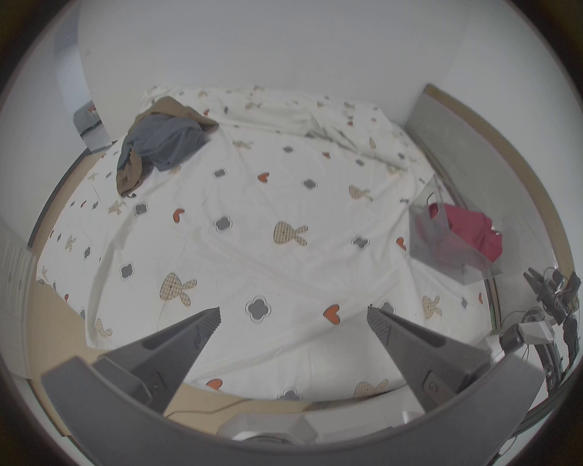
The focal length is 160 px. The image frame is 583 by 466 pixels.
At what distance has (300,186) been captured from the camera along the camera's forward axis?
0.452m

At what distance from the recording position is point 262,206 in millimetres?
400

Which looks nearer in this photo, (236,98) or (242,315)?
(242,315)

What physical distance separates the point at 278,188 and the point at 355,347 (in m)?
0.432

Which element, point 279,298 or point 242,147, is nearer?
point 279,298

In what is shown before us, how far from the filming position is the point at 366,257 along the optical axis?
0.358 meters

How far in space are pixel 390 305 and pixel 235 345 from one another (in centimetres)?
33.6

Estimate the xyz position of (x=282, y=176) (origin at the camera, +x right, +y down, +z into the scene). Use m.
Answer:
(-0.028, -0.177, 0.466)

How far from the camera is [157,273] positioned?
28.1 centimetres

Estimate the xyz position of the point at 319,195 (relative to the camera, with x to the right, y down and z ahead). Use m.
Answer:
(0.080, -0.109, 0.442)

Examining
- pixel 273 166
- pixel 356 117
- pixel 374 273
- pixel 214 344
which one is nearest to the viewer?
pixel 214 344

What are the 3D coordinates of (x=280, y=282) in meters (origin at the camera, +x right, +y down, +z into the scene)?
(-0.023, 0.099, 0.311)

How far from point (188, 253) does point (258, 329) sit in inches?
8.85

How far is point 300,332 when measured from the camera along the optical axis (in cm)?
26.7

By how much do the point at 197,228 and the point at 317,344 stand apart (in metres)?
0.367

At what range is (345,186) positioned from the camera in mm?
477

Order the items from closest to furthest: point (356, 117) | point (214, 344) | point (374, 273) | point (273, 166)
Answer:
point (214, 344), point (374, 273), point (273, 166), point (356, 117)

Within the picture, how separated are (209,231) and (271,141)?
43.6cm

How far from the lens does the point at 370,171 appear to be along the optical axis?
0.538 metres

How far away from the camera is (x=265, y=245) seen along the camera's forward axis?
34.7 centimetres

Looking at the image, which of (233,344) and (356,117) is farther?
(356,117)

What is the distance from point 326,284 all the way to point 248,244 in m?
0.191

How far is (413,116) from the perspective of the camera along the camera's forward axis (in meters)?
0.817
